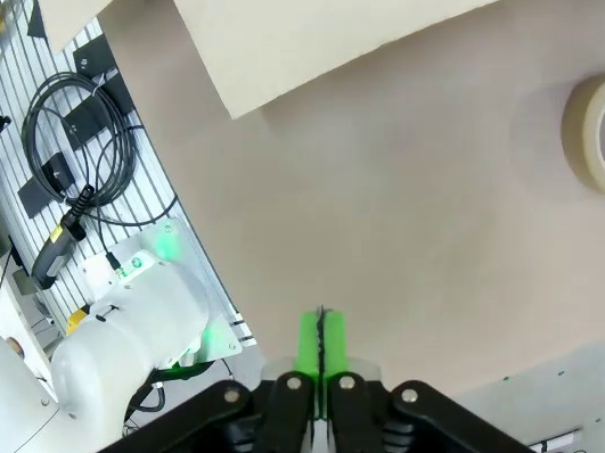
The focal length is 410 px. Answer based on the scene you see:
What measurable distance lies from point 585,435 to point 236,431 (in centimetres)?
188.6

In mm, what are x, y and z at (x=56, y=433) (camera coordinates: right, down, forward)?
(-239, 202, 308)

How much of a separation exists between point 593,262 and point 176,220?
1.783 ft

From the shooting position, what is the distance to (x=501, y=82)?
31.0 centimetres

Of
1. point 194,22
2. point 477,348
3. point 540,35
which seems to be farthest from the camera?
point 477,348

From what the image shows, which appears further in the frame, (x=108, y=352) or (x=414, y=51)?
(x=108, y=352)

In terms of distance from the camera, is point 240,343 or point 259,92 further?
point 240,343

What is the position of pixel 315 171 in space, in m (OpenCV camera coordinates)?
(0.012, -0.051, 0.372)

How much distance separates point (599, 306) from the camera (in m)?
0.344

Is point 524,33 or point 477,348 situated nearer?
point 524,33

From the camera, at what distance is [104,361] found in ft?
1.350

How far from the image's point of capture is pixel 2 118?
1.681 feet

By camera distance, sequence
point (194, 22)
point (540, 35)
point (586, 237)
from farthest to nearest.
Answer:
point (586, 237) → point (540, 35) → point (194, 22)

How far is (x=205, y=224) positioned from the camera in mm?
414

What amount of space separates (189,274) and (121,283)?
10.7 cm

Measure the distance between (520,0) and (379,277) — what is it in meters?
0.294

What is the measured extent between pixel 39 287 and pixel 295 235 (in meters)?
0.576

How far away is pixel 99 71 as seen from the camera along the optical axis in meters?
0.528

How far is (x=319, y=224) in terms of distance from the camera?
0.386m

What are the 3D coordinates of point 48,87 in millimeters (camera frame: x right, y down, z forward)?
(-425, -233, 560)

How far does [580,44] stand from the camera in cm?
28.0

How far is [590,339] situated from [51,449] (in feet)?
1.854

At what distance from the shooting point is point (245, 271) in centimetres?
42.0
